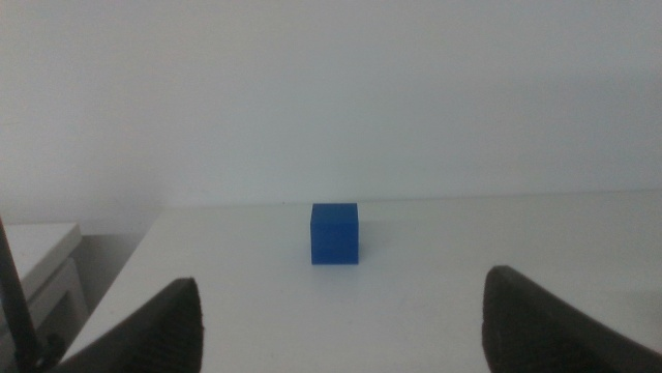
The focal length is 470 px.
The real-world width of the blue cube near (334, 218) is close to 5.0 cm.
